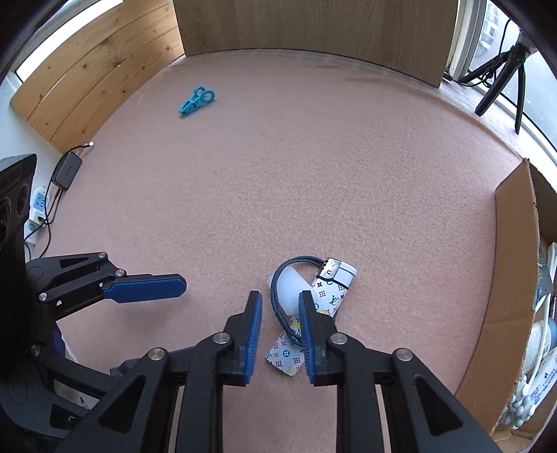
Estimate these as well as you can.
shallower of the surface at (259, 155) and the surface at (219, 318) - The surface at (219, 318)
shallower of the surface at (296, 76) and the surface at (183, 214) - The surface at (183, 214)
shallower of the surface at (348, 304) and the surface at (454, 163) - The surface at (348, 304)
depth to the surface at (244, 68) - 258 millimeters
